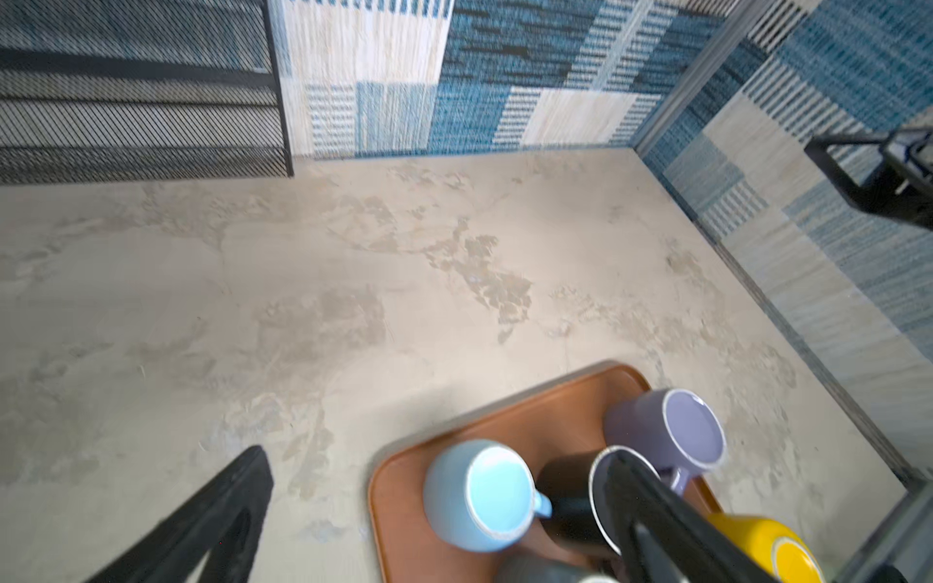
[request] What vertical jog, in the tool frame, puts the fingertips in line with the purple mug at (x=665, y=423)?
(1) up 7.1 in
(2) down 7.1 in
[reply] 2
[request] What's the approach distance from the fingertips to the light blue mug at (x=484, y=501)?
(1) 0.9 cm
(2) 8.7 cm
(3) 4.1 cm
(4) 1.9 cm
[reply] 2
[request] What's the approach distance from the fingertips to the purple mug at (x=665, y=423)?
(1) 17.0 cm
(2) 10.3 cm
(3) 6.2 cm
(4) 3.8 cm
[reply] 1
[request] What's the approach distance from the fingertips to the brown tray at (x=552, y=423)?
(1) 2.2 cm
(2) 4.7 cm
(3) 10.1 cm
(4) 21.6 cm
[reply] 4
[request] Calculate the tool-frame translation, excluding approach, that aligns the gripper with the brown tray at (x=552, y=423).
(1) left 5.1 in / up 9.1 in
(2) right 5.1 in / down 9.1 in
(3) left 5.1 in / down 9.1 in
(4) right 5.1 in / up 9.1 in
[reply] 2
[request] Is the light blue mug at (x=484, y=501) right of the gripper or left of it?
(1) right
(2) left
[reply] 1
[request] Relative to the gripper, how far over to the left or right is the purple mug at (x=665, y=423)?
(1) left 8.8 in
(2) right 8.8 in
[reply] 2
